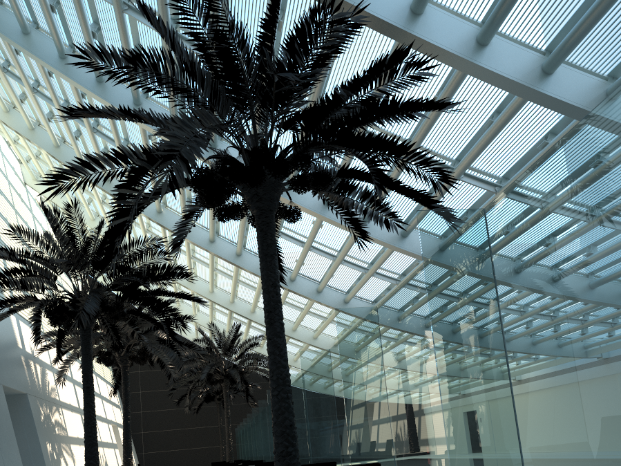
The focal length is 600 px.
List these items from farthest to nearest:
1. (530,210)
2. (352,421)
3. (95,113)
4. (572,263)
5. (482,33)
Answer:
(482,33), (95,113), (352,421), (530,210), (572,263)

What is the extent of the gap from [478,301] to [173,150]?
3.39 metres

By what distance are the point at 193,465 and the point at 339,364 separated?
28.8 metres

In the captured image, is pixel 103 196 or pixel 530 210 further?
pixel 103 196

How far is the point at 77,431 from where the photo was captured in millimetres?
19802

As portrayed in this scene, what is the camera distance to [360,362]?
6748mm

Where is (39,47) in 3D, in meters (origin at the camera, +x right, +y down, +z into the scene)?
(-6.02, -4.02, 14.32)

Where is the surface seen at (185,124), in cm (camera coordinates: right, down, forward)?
(-125, -106, 634)

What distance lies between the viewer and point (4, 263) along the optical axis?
17637 millimetres

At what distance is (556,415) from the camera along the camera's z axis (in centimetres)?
345

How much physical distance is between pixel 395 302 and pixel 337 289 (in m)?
13.6

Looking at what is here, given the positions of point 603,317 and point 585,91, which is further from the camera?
point 585,91

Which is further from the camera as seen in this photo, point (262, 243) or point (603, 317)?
point (262, 243)

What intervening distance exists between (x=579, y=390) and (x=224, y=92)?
5411 millimetres

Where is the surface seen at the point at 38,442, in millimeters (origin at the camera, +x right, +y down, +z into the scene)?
(-7077, 5356, 14883)

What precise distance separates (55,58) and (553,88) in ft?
35.3

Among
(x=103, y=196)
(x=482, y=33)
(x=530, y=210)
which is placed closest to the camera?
(x=530, y=210)

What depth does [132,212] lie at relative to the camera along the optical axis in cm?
655

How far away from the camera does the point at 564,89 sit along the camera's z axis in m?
8.53

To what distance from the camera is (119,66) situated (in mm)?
7326

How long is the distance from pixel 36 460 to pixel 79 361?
34.8 feet

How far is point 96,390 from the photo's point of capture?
1053 inches

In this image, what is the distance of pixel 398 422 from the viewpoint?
6.29m
